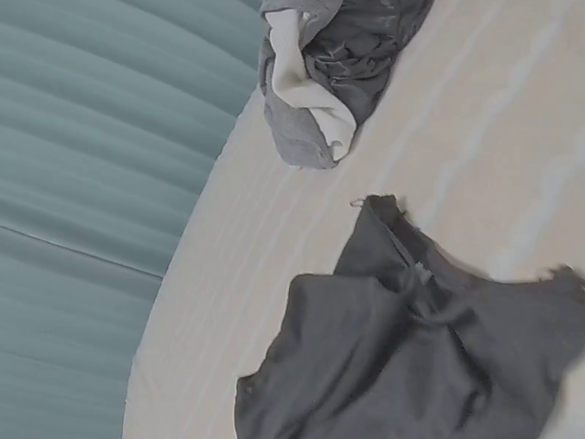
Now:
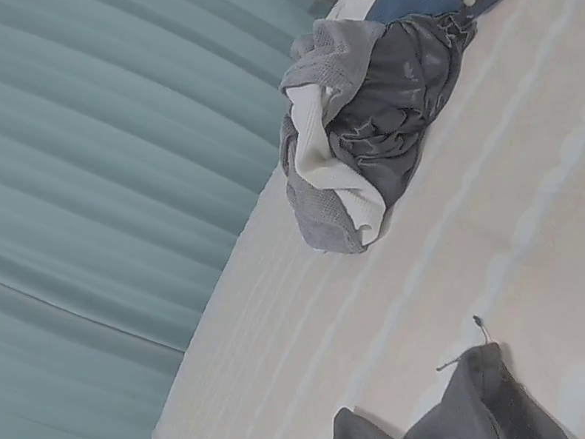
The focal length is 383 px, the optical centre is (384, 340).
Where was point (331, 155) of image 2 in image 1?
[306, 76]
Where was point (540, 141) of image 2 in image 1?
[493, 67]
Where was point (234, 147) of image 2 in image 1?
[214, 70]
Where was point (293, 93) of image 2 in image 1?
[272, 17]
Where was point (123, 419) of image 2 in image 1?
[105, 347]
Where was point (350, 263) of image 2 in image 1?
[322, 178]
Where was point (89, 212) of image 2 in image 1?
[66, 140]
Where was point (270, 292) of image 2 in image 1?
[249, 210]
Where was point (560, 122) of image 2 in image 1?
[511, 51]
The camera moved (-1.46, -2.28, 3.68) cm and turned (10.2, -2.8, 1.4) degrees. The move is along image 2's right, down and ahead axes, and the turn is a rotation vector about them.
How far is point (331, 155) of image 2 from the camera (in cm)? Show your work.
In image 1: (306, 76)
Lens distortion: too large to triangulate
Depth ≈ 32.7 cm
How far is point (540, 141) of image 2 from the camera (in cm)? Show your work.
In image 1: (493, 67)
Lens distortion: too large to triangulate
Depth ≈ 20.8 cm
